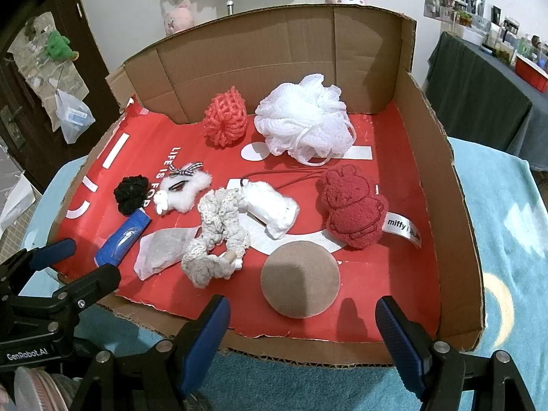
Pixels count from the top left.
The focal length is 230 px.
Discarding the one that sits higher in the picture, which of the red knit toy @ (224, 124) or the red bunny plush is kept?
Answer:
the red bunny plush
If a person described the red bunny plush as being to the left of the red knit toy here, did they get it right?
Answer:
no
Which way would a fan aimed from the red bunny plush at the red knit toy push the air, right or left as seen by the camera?
Answer:
left
If the photo is trimmed a little at a time from the top, which of the red knit toy or the red bunny plush gets cut off first?
Answer:
the red knit toy
Suppose the cardboard tray @ (360, 49) gets nudged to the left in the picture; would it end up more centred?
Answer:
yes
